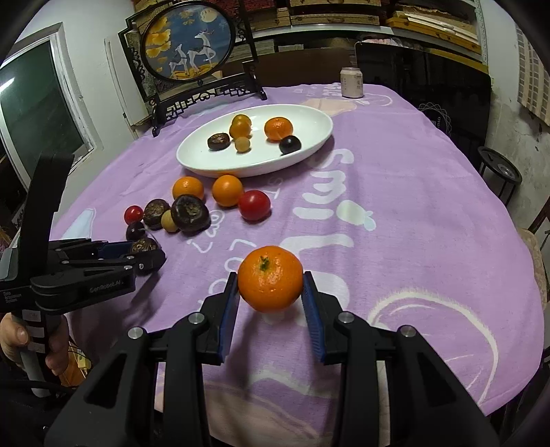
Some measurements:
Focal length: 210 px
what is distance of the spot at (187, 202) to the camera The camera is 8.4 in from the spot at (187, 202).
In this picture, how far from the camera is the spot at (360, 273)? Somewhere near 5.9 in.
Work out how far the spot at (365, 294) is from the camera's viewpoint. Close to 5.4 in.
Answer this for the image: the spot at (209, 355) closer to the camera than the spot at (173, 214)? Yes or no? Yes
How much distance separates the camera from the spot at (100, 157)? The spot at (100, 157) sits about 40.6 in away.
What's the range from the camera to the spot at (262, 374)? Roughly 4.3 in from the viewpoint.
